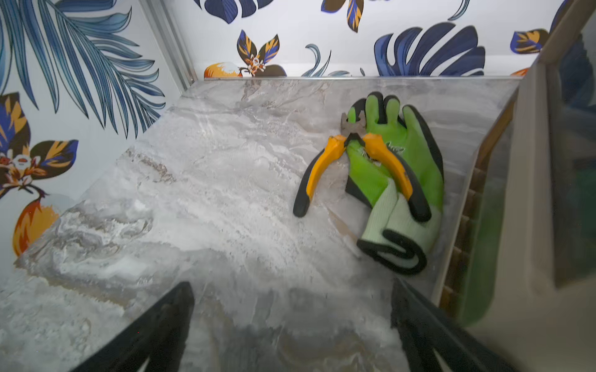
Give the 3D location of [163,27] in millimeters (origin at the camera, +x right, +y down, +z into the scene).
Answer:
(-243, -260, 389)

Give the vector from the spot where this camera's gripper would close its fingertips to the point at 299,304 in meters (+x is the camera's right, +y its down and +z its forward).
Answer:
(0.004, 0.034, 0.051)

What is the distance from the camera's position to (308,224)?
0.188 metres

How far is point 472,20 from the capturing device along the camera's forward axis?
1.137 ft

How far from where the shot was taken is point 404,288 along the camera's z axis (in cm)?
9.4

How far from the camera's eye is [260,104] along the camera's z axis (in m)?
0.339

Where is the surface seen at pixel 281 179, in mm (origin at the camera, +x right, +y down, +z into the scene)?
(-13, 3, 227)

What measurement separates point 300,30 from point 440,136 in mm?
303

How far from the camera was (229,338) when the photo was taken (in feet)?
0.446

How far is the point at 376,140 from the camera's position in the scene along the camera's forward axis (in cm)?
22.1

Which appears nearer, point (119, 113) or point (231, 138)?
point (231, 138)

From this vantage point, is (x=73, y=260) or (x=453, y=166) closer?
(x=73, y=260)

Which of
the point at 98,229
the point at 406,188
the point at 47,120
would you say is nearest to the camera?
the point at 406,188

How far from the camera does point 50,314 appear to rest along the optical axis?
0.153 meters

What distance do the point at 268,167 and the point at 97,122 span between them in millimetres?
270

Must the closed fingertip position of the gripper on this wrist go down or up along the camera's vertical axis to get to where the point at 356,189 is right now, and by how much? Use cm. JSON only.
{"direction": "up", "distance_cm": 3.8}

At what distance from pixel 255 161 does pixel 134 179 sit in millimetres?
141

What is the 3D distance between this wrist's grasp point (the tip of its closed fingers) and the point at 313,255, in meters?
0.076

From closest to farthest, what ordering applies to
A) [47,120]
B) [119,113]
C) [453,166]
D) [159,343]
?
[159,343] → [453,166] → [47,120] → [119,113]

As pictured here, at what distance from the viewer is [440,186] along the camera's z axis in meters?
0.192

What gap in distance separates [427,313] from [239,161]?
217 mm

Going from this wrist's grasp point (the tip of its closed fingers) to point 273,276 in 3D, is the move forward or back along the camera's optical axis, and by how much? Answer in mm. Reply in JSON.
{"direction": "forward", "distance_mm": 65}

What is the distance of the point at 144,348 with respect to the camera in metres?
0.067

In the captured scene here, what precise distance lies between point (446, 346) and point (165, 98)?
510 mm

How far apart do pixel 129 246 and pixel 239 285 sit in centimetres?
11.1

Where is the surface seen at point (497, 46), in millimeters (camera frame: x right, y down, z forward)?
(358, -213, 364)

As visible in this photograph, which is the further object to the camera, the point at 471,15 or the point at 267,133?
the point at 471,15
